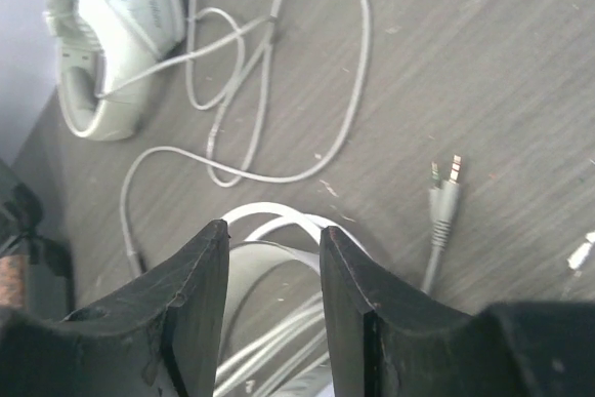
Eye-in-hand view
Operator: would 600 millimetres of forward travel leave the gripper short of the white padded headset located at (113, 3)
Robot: no
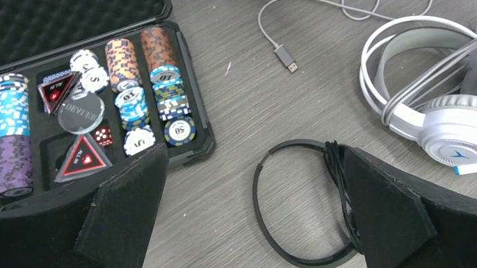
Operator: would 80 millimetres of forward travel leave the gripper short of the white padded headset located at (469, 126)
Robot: yes
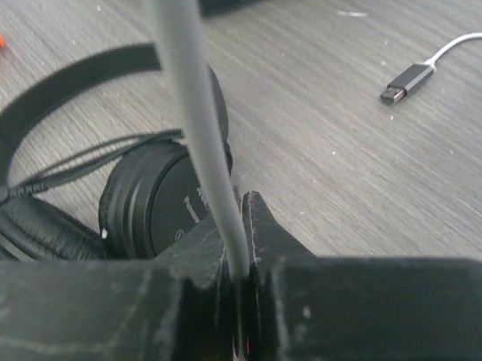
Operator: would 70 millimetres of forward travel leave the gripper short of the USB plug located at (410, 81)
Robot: yes
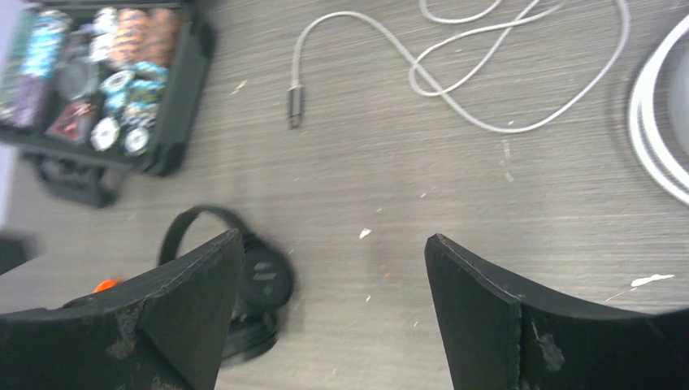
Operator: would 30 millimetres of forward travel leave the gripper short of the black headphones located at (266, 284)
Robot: yes
